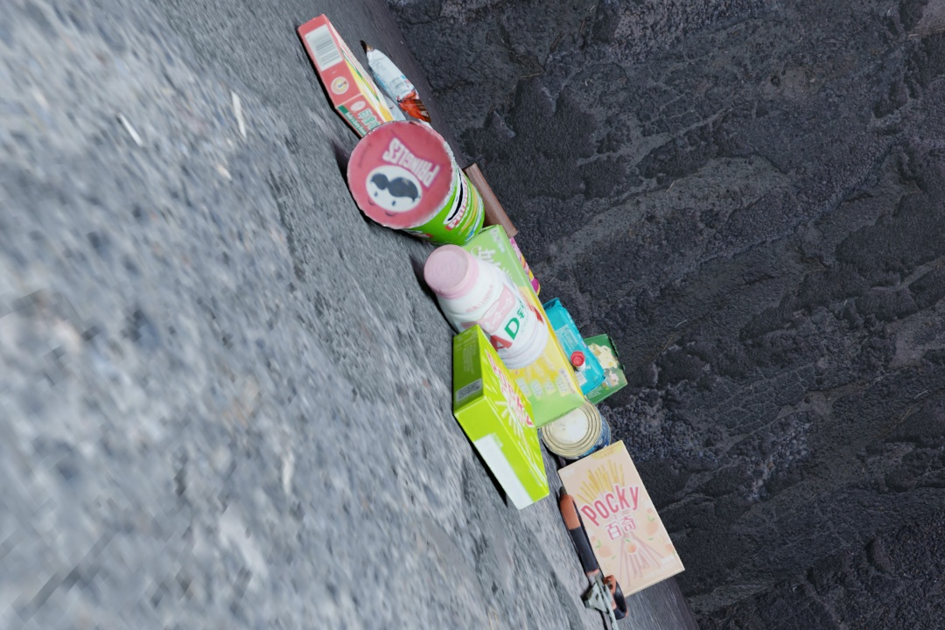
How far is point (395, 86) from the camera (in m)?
0.833
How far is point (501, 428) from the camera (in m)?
0.577
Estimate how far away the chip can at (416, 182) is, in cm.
64.0
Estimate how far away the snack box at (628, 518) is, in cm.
90.4
